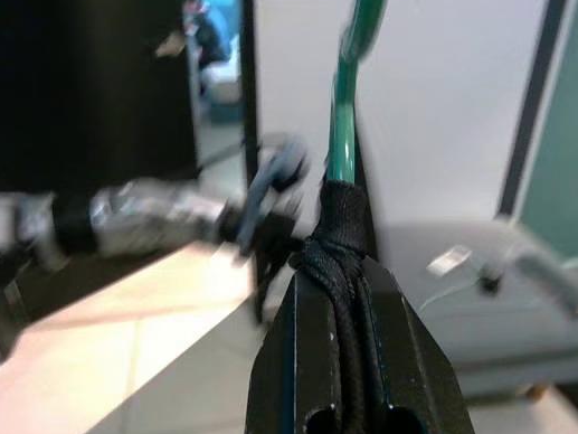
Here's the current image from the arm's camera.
Say the depth of the spot at x=461, y=404. Tell me briefly. It's roughly 6.7 cm from the lens.
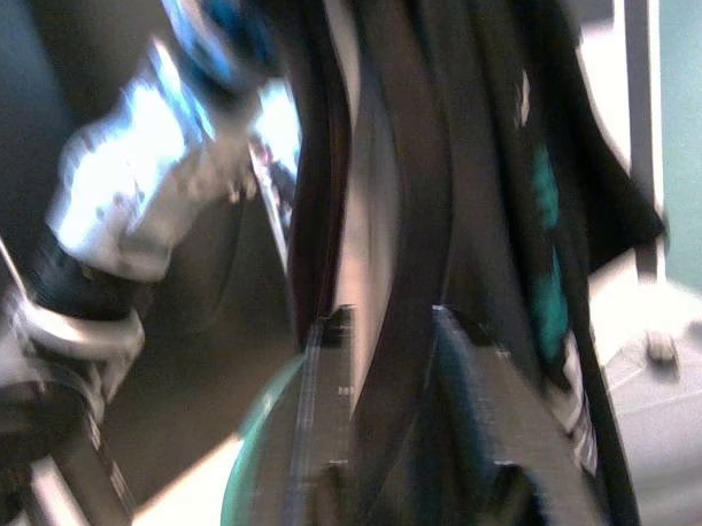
Say the depth of the spot at x=321, y=387. Tell me briefly. It's roughly 7.8 cm from the lens.
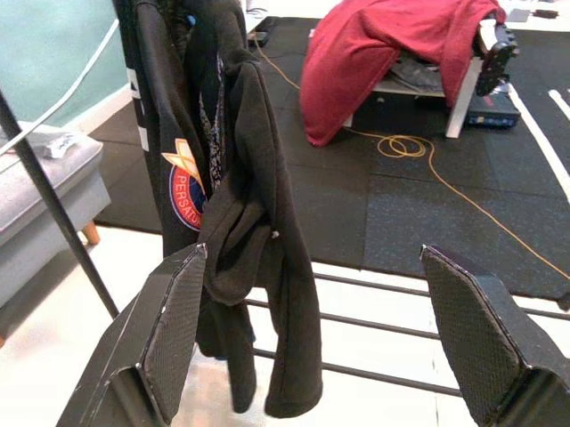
Say the depth of the spot at x=534, y=154. Tell me briefly. It's roughly 140.7 cm from the lens.
